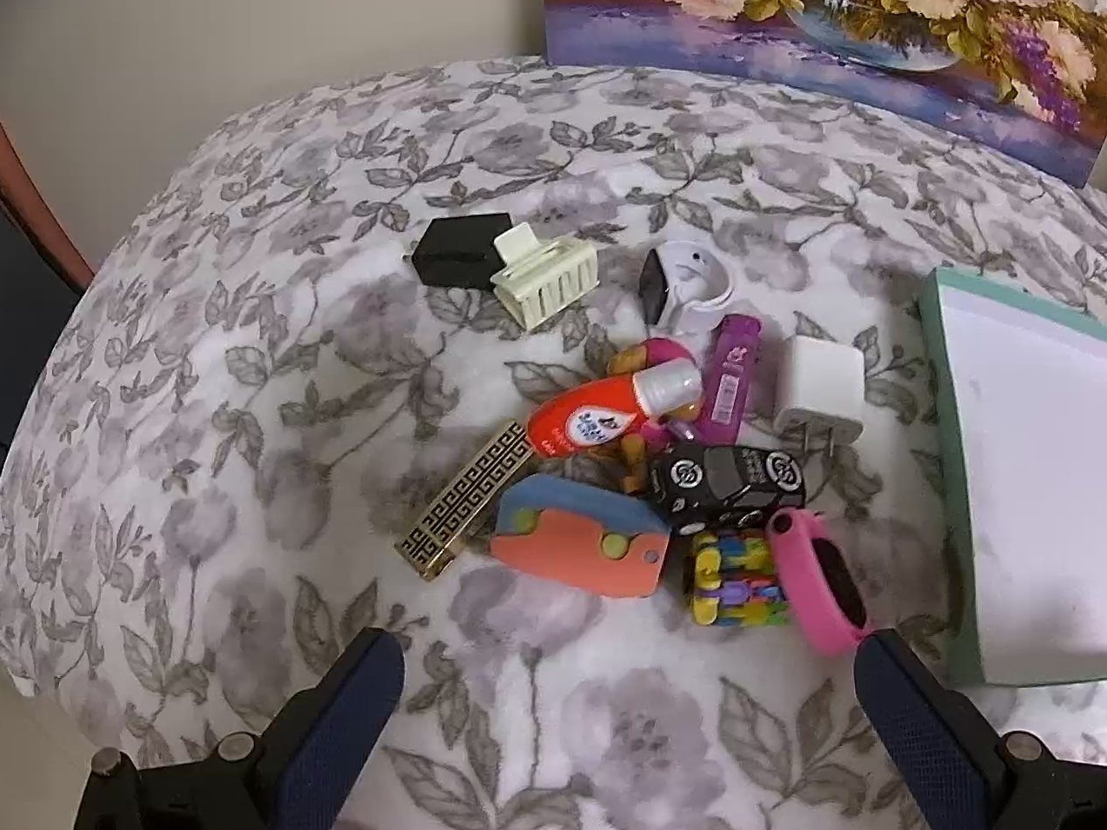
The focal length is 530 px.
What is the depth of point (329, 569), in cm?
22.9
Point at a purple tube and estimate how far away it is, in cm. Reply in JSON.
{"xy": [731, 362], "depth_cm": 25.5}
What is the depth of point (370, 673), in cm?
9.0
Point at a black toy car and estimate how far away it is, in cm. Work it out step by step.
Pixel: (722, 484)
Opposite edges: (727, 446), (727, 527)
Size in the image = 527 - 446 = 81 px
Real size: about 3.2 cm
Depth = focal length * real size / size in the image = 530 * 3.2 / 81 = 20.9 cm
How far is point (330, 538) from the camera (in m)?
0.234
